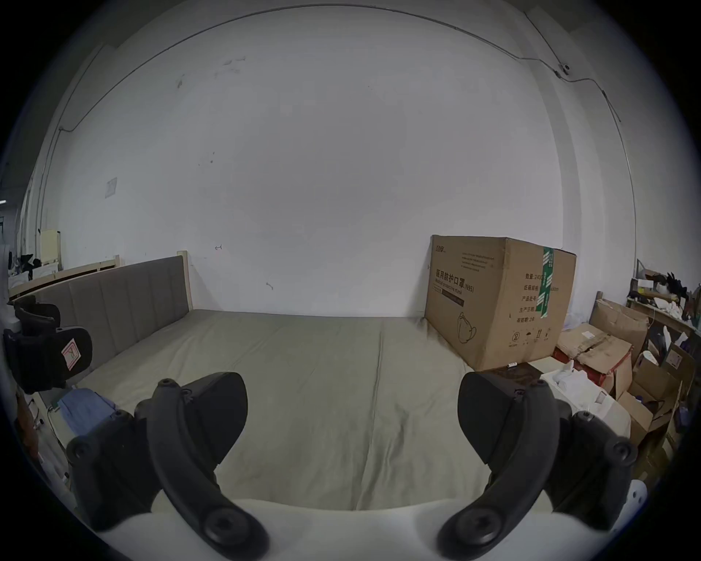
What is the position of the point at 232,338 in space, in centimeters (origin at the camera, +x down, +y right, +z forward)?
(25.8, -52.6, 81.1)

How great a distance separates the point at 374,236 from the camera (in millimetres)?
1095

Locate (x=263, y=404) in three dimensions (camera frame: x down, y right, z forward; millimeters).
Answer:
(339, -239, 471)

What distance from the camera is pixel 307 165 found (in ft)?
3.27

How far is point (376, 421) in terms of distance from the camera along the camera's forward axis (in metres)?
0.45

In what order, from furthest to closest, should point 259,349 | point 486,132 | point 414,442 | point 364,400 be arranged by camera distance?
point 486,132 → point 259,349 → point 364,400 → point 414,442

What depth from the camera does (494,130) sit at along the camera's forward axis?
3.002ft

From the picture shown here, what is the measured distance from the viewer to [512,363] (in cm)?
63.3

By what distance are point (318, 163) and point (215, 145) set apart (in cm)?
70.1

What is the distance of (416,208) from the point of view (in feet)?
3.50

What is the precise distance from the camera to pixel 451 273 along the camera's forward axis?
915mm

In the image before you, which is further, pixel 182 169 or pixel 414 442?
pixel 182 169

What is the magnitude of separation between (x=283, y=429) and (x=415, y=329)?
2.630 feet

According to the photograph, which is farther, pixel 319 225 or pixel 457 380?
pixel 319 225

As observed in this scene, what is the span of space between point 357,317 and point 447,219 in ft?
2.51

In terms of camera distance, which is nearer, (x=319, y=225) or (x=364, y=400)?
(x=364, y=400)

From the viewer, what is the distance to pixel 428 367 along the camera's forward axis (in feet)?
2.23

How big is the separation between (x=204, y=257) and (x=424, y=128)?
1.53m

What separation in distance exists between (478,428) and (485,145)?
1.51 m

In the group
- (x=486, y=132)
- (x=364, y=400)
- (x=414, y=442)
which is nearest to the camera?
(x=414, y=442)

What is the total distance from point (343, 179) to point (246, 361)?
0.97 meters

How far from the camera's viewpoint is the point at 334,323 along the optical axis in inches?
41.97

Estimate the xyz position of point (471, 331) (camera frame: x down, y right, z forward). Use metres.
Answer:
(0.199, 0.479, 0.716)
